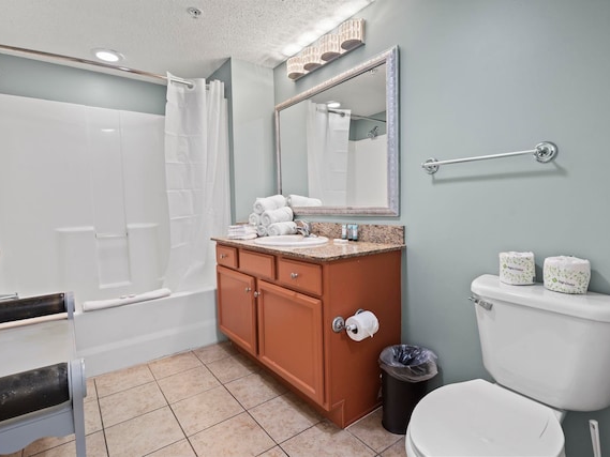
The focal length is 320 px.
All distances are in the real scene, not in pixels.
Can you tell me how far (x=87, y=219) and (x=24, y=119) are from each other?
81cm

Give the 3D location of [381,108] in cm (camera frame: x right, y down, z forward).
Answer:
(41, -64, 175)

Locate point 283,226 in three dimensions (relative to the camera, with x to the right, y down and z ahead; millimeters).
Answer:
(-149, -15, 2232)

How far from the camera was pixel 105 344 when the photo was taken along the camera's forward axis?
203cm

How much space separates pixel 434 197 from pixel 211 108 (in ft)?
5.93

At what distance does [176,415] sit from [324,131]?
186 cm

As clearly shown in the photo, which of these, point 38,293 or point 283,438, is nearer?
point 283,438

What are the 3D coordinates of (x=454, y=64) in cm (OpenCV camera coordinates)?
(66, -73, 146)

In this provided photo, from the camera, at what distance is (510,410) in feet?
3.27

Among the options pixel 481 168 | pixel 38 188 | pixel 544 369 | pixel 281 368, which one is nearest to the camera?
pixel 544 369

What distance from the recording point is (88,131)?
2519 mm

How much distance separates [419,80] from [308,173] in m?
0.96

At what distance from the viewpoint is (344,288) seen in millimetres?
1458

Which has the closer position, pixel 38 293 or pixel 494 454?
pixel 494 454

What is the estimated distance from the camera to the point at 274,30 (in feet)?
6.79

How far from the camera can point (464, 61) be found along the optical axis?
1.42 m

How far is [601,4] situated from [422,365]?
1.50m

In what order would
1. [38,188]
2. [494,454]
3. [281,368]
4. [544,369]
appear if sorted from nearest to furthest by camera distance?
[494,454]
[544,369]
[281,368]
[38,188]

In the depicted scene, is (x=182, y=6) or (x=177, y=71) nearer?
(x=182, y=6)

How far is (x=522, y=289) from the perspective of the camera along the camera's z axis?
114 centimetres

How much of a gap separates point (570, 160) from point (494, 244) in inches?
15.7

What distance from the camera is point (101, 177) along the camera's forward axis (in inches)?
103

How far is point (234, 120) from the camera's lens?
8.33 ft
